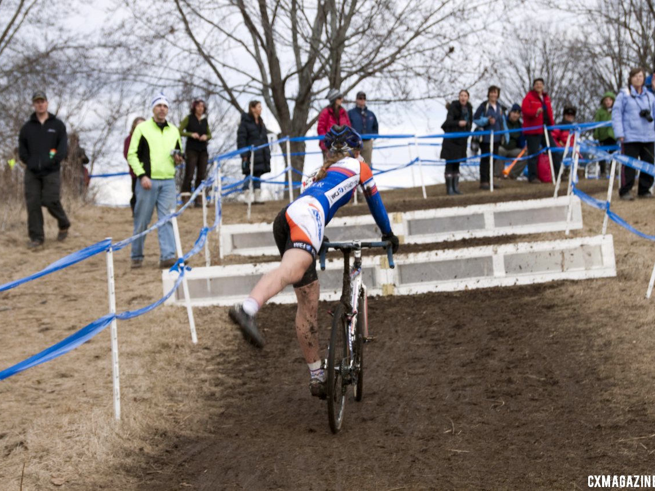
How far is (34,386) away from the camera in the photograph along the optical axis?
7.57 m

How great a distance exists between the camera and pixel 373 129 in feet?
58.7

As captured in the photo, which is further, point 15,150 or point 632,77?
point 15,150

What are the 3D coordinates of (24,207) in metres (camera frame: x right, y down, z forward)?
(-5.74, -0.72, 16.66)

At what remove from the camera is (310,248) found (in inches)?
230

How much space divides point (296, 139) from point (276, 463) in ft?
34.1

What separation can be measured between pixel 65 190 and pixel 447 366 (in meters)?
12.3

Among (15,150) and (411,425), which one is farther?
(15,150)

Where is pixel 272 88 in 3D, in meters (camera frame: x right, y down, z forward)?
(-1.55, -4.41, 24.73)

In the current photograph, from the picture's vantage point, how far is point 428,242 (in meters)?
12.8

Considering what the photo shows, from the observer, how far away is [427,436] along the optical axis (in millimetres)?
5916

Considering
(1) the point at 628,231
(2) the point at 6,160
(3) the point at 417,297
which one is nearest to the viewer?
(3) the point at 417,297

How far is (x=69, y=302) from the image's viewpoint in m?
11.0

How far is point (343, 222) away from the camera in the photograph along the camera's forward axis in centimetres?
1293

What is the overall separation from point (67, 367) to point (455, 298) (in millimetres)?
4398

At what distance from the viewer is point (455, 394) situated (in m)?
6.84

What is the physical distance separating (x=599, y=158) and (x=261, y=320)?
5.53 meters

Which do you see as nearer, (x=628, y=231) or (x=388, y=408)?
(x=388, y=408)

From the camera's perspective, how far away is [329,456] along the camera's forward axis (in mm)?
5633

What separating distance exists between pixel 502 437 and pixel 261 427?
1.73 m

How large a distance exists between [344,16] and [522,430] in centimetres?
1852

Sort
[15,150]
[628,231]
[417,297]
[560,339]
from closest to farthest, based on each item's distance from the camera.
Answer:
[560,339] < [417,297] < [628,231] < [15,150]

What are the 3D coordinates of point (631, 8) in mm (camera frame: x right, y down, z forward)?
(10133, -7888, 29342)
